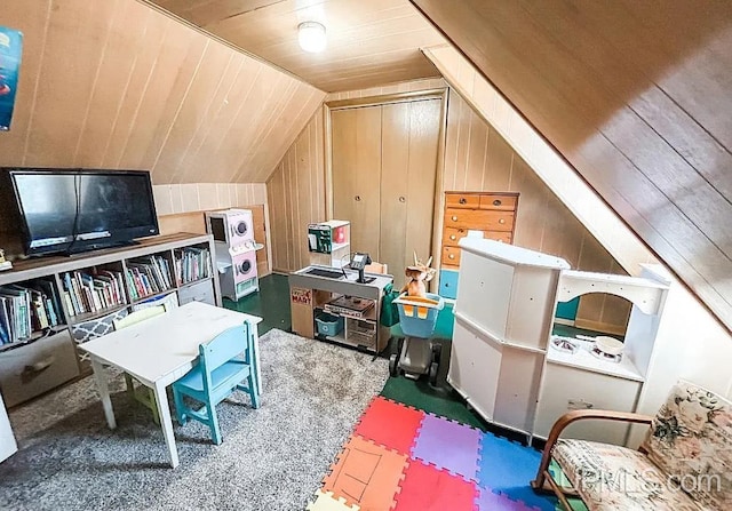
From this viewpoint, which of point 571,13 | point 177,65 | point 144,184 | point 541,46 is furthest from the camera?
point 144,184

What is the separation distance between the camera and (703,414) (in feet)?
4.21

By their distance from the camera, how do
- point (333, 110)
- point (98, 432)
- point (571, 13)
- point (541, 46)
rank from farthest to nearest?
point (333, 110) → point (98, 432) → point (541, 46) → point (571, 13)

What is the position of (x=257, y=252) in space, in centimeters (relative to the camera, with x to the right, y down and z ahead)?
(-170, -5, 475)

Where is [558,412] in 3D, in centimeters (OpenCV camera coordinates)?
(113, 92, 177)

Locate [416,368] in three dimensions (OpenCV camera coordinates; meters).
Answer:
(0.40, 0.90, 2.39)

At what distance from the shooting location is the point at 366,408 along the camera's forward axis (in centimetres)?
214

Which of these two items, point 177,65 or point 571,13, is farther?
point 177,65

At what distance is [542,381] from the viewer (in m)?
1.76

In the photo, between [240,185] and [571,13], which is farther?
[240,185]

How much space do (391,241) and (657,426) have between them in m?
2.99

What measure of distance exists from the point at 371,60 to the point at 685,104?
2869 mm

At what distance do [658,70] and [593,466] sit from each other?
158cm

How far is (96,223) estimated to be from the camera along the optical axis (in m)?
2.58

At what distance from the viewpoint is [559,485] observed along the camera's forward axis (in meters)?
1.60

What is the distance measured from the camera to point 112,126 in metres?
2.45

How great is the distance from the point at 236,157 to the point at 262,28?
6.11 feet

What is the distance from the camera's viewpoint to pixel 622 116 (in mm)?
756

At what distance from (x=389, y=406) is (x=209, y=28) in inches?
120

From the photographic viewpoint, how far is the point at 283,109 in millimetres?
3592

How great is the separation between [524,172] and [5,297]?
442cm

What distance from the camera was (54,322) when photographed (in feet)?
7.43
